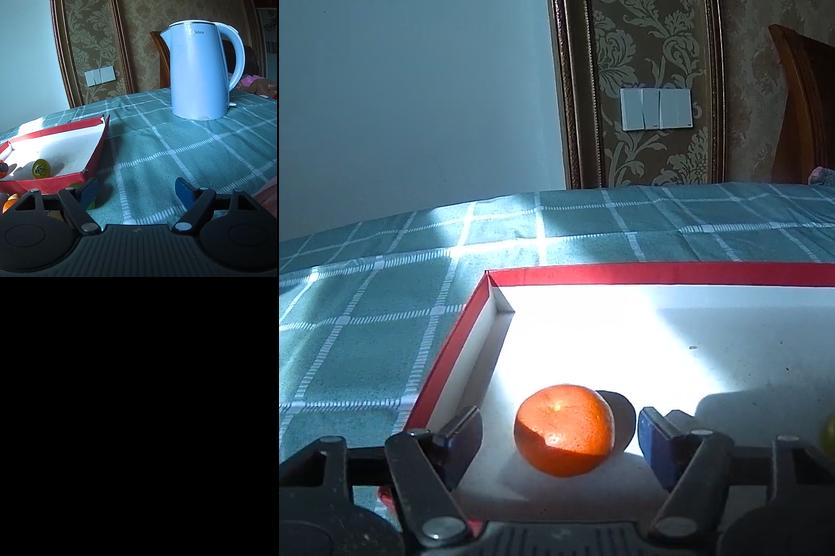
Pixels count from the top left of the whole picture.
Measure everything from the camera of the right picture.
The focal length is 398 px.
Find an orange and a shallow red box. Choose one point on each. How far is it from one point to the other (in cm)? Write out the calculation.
Orange: pixel (565, 430), depth ≈ 15.6 cm
Shallow red box: pixel (679, 273), depth ≈ 26.7 cm
Offset in the image plane ≈ 11.0 cm
Depth offset = 26.7 - 15.6 = 11.1 cm
Total distance = sqrt(offset in the image plane^2 + depth offset^2) = sqrt(11.0^2 + 11.1^2) = 15.6 cm
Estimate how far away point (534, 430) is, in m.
0.16
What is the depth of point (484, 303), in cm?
27.0
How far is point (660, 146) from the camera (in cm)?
76.8
